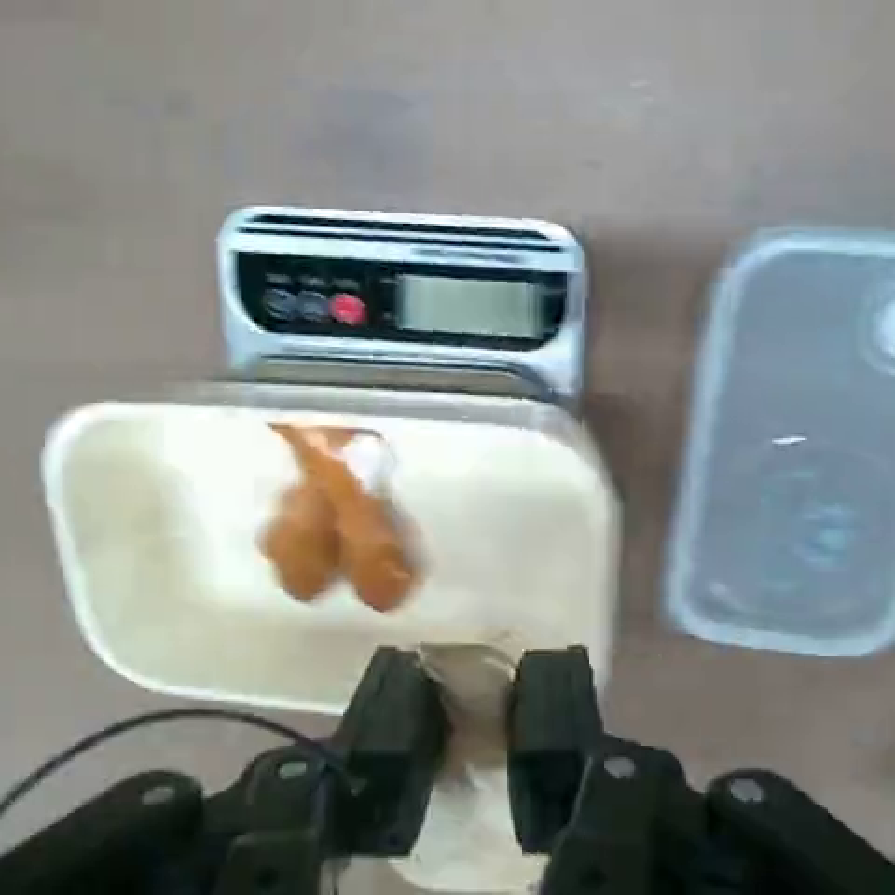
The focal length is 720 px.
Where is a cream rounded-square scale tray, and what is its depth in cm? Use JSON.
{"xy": [163, 493], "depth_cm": 30.6}
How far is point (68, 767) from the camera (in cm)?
43.6
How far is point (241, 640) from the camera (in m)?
0.307
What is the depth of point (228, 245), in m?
0.290
